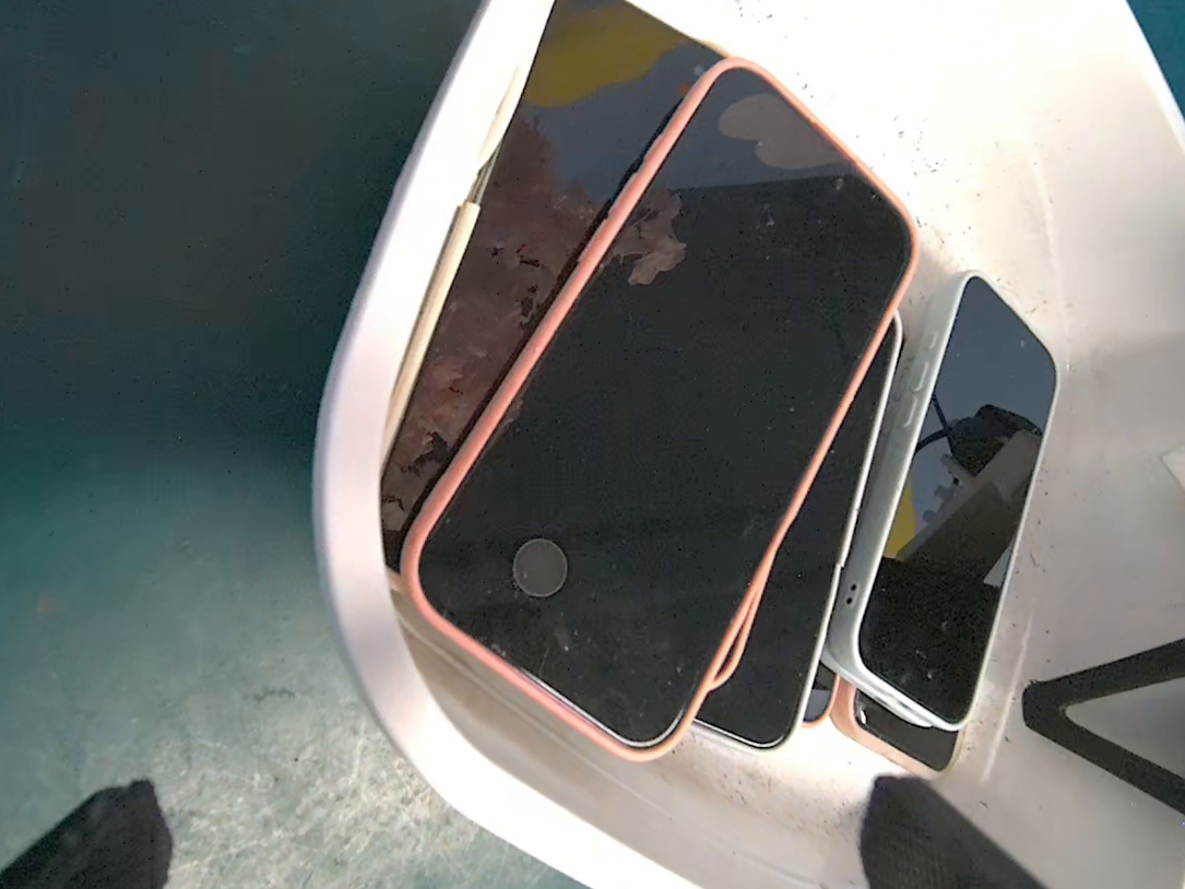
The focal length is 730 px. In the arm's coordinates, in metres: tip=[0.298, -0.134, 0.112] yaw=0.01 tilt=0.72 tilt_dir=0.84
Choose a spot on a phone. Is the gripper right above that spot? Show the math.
Phone: pixel (613, 501)
Where the gripper would land: (436, 721)
Gap right in the image ≈ 0.057 m
Gap up in the image ≈ 0.025 m
Image right, in the arm's axes = (cos(yaw), sin(yaw)) = (cos(0.01), sin(0.01)) = (1.000, 0.010)
Image up, in the arm's axes = (-sin(yaw), cos(yaw)) = (-0.010, 1.000)
Move = gap right × image right + gap up × image up = 0.057 × (1.000, 0.010) + 0.025 × (-0.010, 1.000) = (0.057, 0.026) m
Target = tip + move = (0.298, -0.134) + (0.057, 0.026) = (0.355, -0.108) m
Distance to move = √(0.057² + 0.026²) = 0.063 m
Lined up (within 0.02 m)? 0.063 ≥ 0.02, so no
